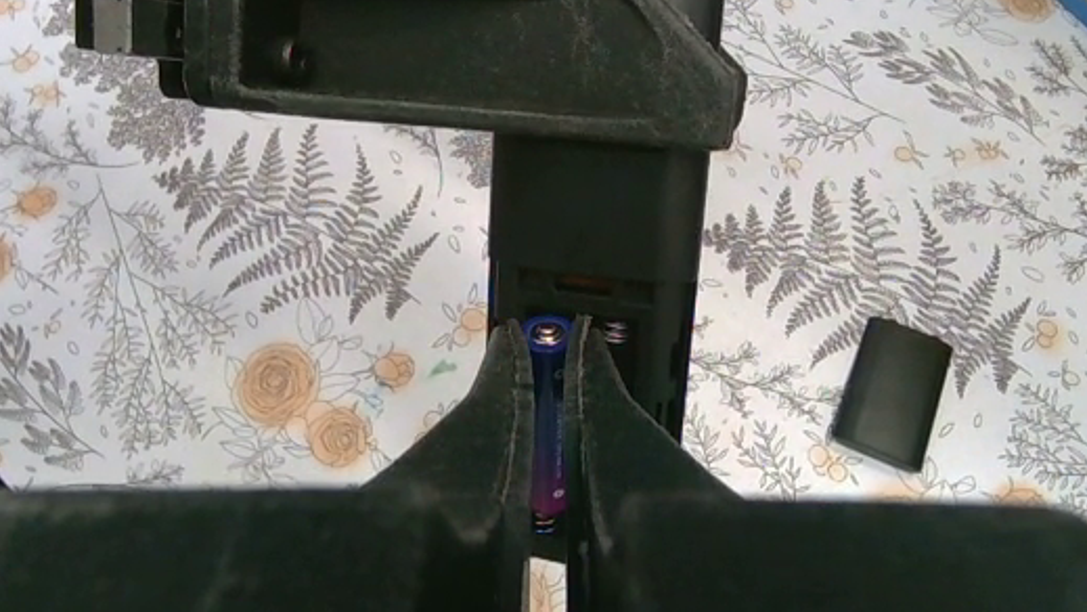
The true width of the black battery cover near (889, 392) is 4.0 cm.
